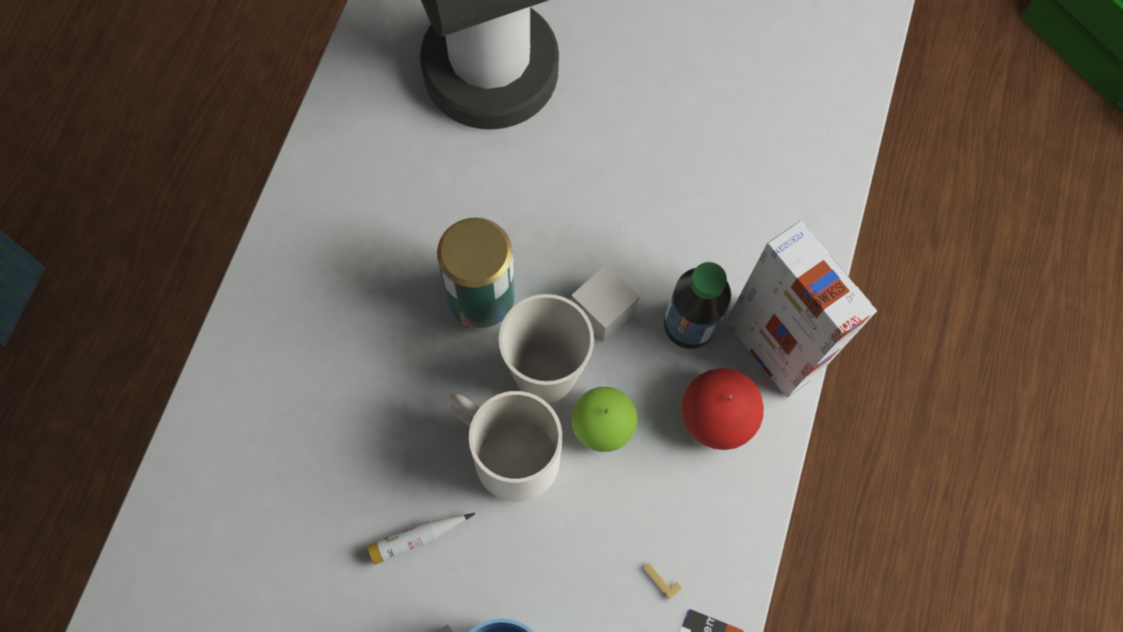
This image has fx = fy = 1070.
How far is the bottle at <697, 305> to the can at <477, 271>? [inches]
About 7.7 inches
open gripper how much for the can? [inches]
About 2.4 inches
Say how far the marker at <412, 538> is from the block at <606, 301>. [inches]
About 11.0 inches
